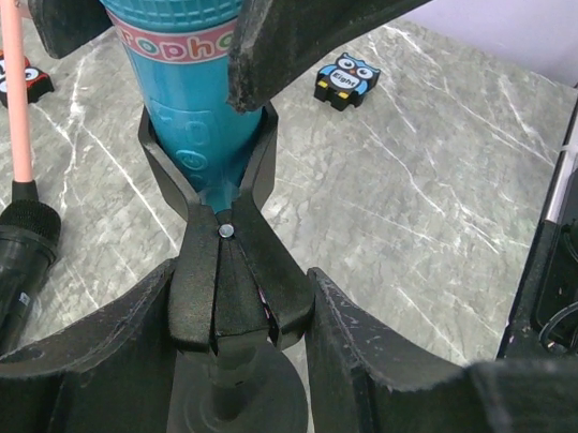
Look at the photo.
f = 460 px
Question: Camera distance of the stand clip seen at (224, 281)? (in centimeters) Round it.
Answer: about 12 centimeters

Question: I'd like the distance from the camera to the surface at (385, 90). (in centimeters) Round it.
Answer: about 52 centimeters

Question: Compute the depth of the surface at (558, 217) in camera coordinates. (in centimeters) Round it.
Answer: about 44 centimeters

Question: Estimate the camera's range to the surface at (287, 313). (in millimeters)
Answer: about 116 millimeters

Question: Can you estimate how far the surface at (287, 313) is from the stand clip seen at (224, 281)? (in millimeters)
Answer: about 20 millimeters

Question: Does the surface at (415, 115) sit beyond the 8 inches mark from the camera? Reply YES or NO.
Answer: YES

